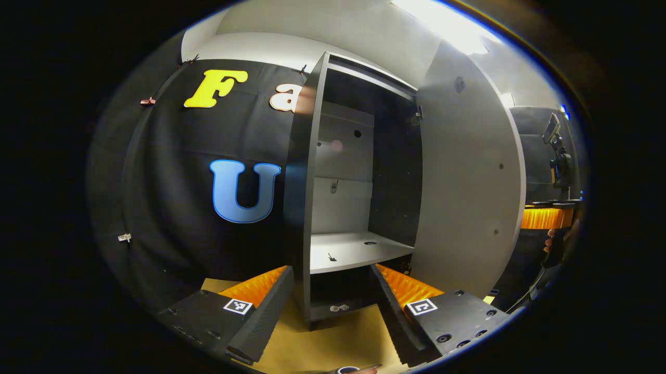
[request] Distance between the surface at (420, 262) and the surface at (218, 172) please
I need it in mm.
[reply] 855mm.
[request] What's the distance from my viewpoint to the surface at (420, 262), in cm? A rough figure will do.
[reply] 42cm.
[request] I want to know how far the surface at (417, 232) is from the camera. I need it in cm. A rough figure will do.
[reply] 47cm.
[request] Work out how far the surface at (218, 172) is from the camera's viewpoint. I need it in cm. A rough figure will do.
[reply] 59cm.
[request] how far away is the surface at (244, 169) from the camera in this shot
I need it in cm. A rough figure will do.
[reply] 65cm.
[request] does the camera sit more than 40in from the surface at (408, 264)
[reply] No.
